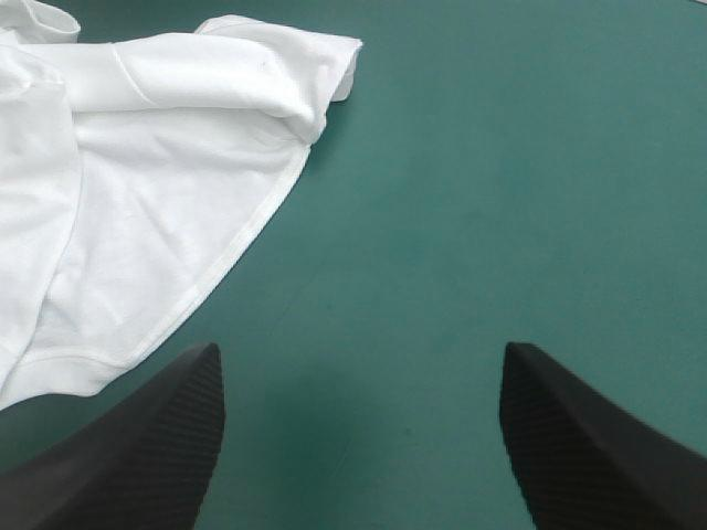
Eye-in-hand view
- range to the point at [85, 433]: 8.4 cm
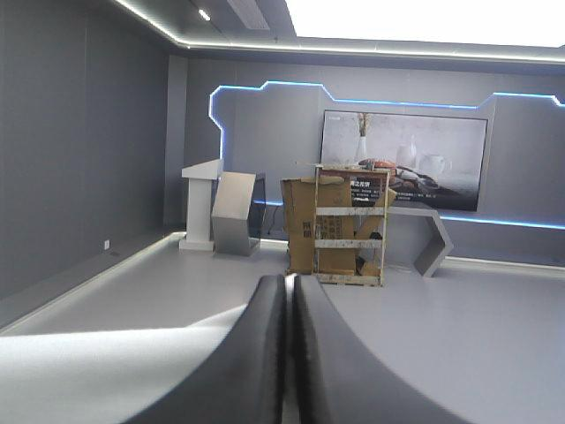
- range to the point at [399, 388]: 6.8 cm
